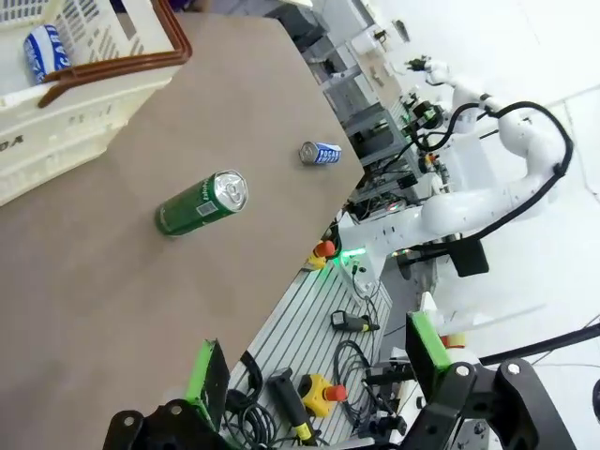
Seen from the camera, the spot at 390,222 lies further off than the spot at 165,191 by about 0.54 m.
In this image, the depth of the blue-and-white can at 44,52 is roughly 0.29 m.
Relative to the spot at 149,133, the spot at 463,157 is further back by 2.22 m.
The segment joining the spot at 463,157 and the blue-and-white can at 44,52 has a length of 2.97 m.
